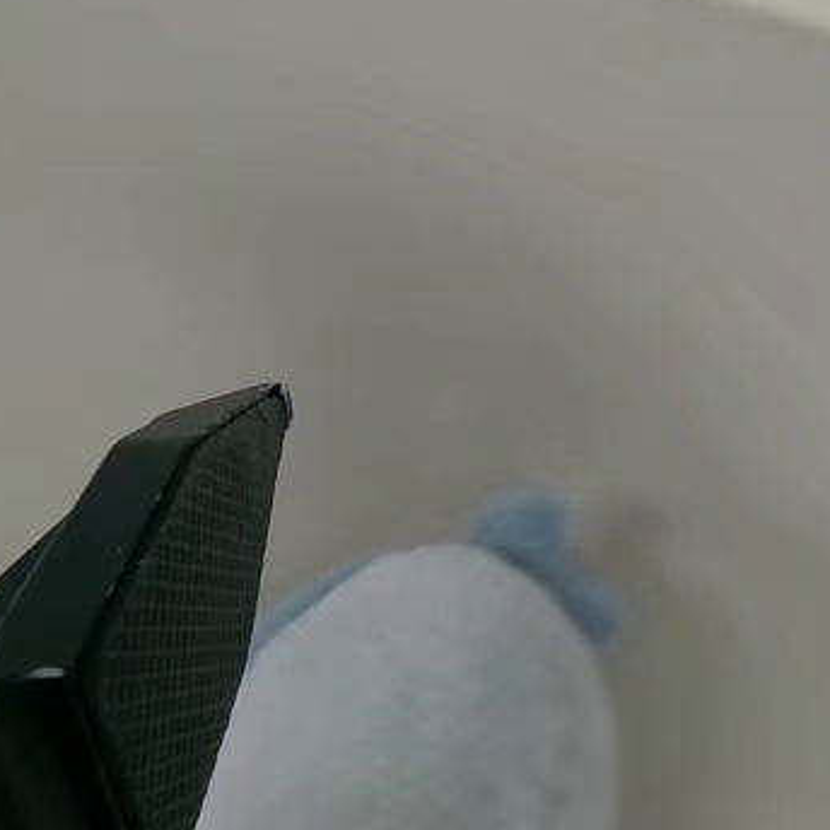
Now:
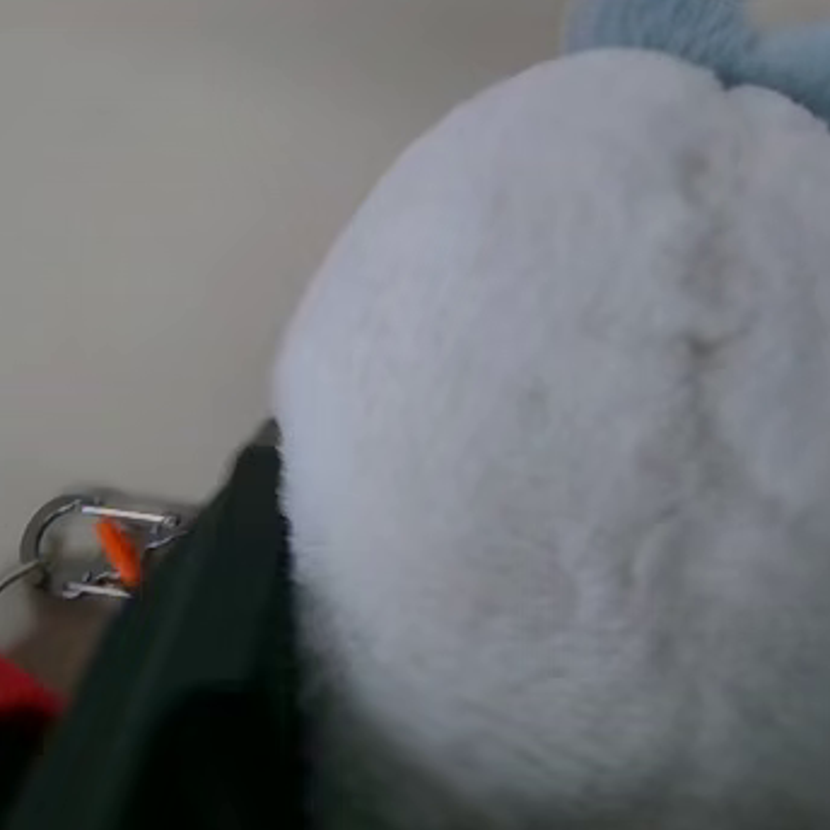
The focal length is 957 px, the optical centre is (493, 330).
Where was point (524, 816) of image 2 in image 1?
out of view
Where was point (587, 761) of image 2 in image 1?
out of view
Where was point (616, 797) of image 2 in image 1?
out of view
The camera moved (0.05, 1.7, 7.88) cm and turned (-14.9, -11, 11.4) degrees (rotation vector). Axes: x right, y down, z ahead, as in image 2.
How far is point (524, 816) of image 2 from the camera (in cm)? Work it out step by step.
Match in image 1: out of view, so can't triangulate
Depth ≈ 6.2 cm
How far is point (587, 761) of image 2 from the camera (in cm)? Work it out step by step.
Match in image 1: out of view, so can't triangulate
Depth ≈ 6.2 cm
